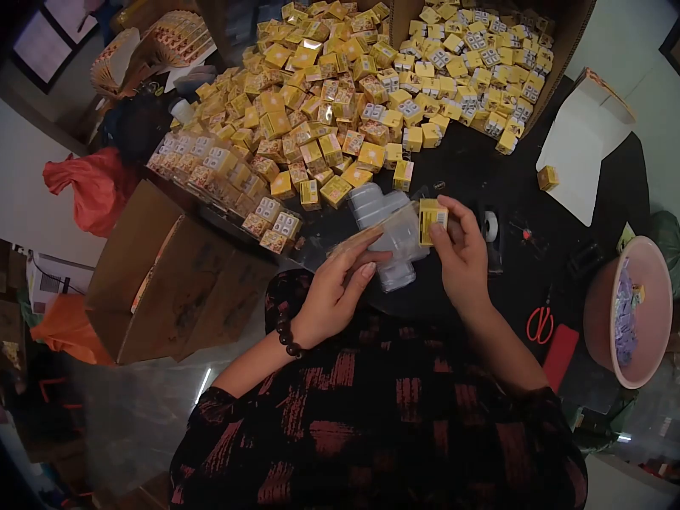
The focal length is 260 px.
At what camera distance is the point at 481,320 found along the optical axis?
0.274 m

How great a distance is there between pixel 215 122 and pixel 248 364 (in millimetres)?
558

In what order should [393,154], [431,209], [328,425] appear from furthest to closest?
[393,154] > [431,209] > [328,425]

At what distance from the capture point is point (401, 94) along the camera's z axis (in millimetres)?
473

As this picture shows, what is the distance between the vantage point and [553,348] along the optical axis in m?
0.385

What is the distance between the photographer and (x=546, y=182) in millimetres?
445

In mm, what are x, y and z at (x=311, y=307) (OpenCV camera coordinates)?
(-33, 61, 295)

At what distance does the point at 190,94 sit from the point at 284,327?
901mm

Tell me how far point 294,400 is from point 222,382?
0.154 m

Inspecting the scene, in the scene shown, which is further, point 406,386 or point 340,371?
point 340,371

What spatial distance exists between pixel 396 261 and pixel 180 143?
485mm

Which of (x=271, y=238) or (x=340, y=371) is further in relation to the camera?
(x=271, y=238)

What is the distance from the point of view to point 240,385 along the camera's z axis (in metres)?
0.304

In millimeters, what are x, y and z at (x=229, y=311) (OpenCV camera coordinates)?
(-413, 208, 899)

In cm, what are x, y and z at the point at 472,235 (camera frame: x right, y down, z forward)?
(15.7, -2.3, 28.1)

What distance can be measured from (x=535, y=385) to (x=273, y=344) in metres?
0.362

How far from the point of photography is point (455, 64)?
426 millimetres

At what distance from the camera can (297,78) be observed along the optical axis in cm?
45.7

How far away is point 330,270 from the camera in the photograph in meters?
0.286

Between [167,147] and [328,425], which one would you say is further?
[167,147]

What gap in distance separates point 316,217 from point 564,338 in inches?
23.76

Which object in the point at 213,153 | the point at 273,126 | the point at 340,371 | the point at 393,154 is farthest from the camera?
the point at 393,154

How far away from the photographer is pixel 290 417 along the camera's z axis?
224mm
